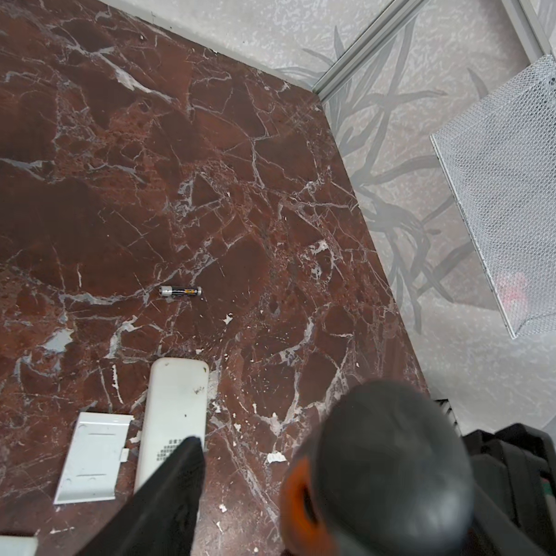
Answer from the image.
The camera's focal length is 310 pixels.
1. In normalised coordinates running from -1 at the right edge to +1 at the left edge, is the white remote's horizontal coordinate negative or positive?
Positive.
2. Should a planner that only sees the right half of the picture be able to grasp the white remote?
No.
